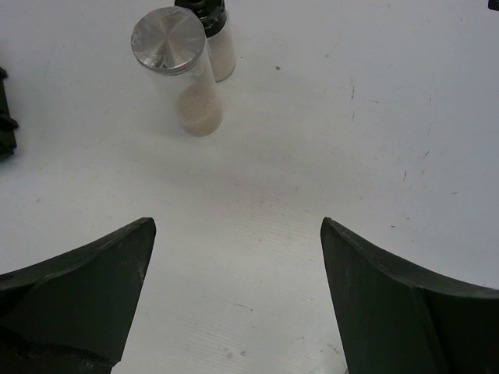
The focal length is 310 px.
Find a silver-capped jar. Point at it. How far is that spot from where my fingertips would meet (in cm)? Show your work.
Where the fingertips would meet: at (236, 225), depth ~ 14.9 cm
Silver-capped jar: at (168, 39), depth ~ 27.7 cm
Ahead = object depth - fingertip depth = 27.7 - 14.9 = 12.8 cm
Right of the fingertips ~ -6.8 cm
Down from the fingertips ~ -15.6 cm
Distance = sqrt(ahead**2 + right**2 + down**2) = sqrt(12.8**2 + (-6.8)**2 + (-15.6)**2) = 21.3 cm
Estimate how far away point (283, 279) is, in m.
0.37
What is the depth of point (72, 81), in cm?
44.8
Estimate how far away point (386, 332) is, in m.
0.08
